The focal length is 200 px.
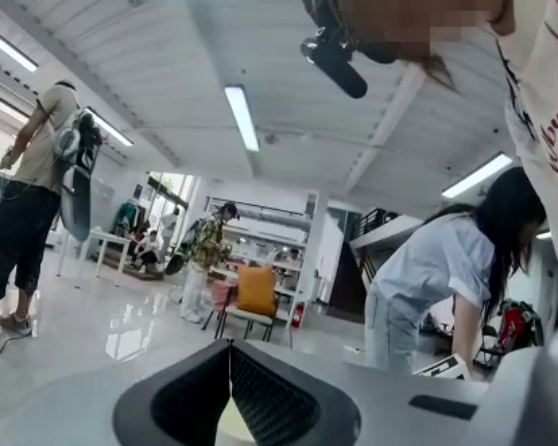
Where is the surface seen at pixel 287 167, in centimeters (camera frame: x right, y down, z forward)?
(19.3, -110.7, 411.0)

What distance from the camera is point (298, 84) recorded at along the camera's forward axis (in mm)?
2169

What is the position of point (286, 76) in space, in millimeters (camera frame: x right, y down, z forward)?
(151, -1640, 2080)

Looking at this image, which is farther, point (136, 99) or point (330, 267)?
point (330, 267)

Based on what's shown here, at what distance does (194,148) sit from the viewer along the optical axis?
388.1 centimetres

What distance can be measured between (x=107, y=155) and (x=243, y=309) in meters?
4.87

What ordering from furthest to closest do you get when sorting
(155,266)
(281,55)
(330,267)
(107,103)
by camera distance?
(330,267)
(155,266)
(107,103)
(281,55)

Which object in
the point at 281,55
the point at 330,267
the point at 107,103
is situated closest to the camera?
the point at 281,55

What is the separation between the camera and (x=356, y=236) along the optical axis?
6309 mm

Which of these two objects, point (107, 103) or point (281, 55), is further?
point (107, 103)

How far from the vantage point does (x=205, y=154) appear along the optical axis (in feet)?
13.33

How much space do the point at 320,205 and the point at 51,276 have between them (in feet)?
15.35

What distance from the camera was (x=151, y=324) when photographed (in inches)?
69.13

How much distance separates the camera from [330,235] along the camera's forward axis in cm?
584.1

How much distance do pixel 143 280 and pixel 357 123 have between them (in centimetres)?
451.0

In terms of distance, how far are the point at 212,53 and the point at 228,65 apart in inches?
12.59

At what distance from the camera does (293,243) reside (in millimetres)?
3805

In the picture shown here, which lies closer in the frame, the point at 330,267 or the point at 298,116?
the point at 298,116

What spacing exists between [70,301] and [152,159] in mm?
4006

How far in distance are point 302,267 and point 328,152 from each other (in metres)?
2.04

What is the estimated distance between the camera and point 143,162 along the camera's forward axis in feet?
14.37

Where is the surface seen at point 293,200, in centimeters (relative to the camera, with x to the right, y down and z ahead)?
(34.0, -54.2, 489.8)

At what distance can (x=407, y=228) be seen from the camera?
5.07 metres
